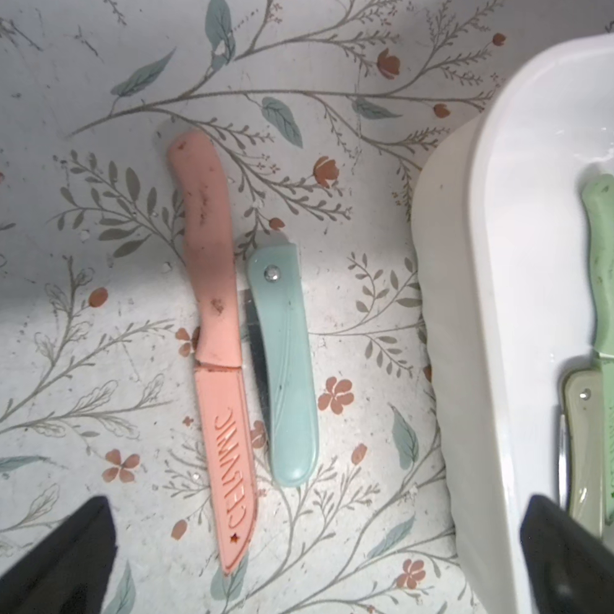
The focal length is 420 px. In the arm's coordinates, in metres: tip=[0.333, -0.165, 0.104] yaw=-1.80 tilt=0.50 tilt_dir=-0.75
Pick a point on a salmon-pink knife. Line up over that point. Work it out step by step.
Salmon-pink knife: at (194, 161)
Going straight down, the gripper lands at: (265, 403)
Error right in the picture ≈ -0.027 m
Error up in the picture ≈ 0.090 m
Picture right, in the arm's axes = (cos(yaw), sin(yaw)) = (cos(-1.80), sin(-1.80)) = (-0.227, -0.974)
Picture up, in the arm's axes = (-sin(yaw), cos(yaw)) = (0.974, -0.227)
Move = error right * picture right + error up * picture up = -0.027 * (-0.227, -0.974) + 0.090 * (0.974, -0.227) = (0.094, 0.006) m
Goal = tip + move = (0.333, -0.165) + (0.094, 0.006) = (0.427, -0.159) m
Distance to move = sqrt(0.094^2 + 0.006^2) = 0.094 m
Lined up before the move (within 0.02 m)? 0.094 >= 0.02, so no
